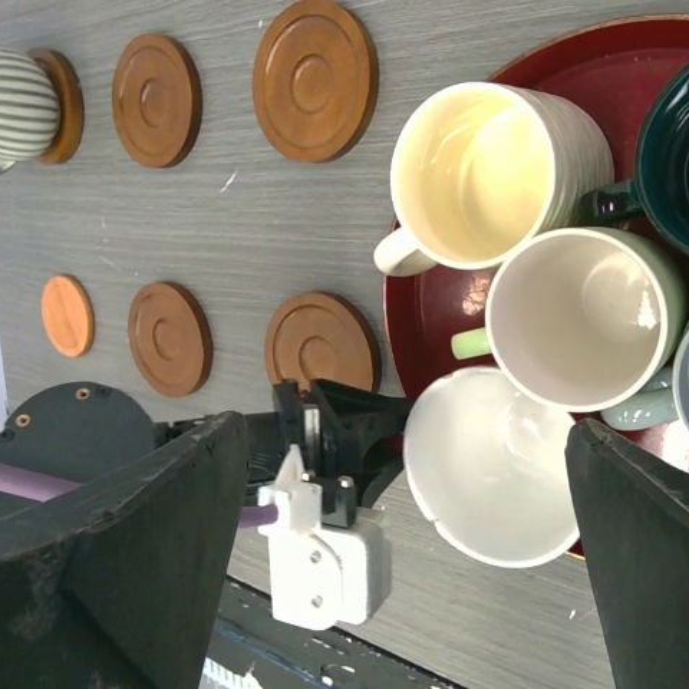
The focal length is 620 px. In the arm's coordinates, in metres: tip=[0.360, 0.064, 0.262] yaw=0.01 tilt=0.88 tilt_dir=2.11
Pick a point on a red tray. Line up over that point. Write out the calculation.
Red tray: pixel (606, 65)
Going straight down, the gripper lands at: (628, 330)
Offset right in the image ≈ -0.021 m
Offset up in the image ≈ 0.145 m
Image right, in the arm's axes = (cos(yaw), sin(yaw)) = (cos(0.01), sin(0.01)) = (1.000, 0.010)
Image up, in the arm's axes = (-sin(yaw), cos(yaw)) = (-0.010, 1.000)
Move = offset right × image right + offset up × image up = -0.021 × (1.000, 0.010) + 0.145 × (-0.010, 1.000) = (-0.022, 0.145) m
Target = tip + move = (0.360, 0.064) + (-0.022, 0.145) = (0.338, 0.209) m
Length of the move = √((-0.022)² + 0.145²) = 0.147 m
Lined up already (within 0.02 m)? 0.147 ≥ 0.02, so no
